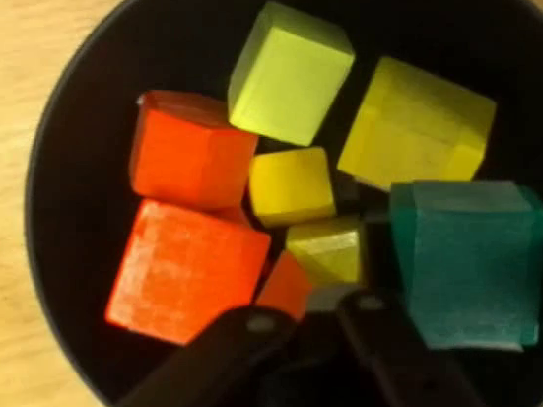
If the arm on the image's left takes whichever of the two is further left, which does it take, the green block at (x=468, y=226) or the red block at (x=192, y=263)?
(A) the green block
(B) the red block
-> (B)
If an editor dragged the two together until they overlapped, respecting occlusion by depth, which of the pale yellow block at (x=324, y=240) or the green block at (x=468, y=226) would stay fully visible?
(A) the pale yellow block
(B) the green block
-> (B)
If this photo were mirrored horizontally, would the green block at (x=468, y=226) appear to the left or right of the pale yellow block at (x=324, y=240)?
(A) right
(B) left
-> (B)
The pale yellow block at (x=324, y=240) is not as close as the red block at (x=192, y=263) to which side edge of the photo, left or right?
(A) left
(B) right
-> (A)
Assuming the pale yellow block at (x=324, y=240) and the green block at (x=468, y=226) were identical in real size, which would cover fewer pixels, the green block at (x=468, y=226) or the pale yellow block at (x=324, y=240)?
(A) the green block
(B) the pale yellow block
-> (B)
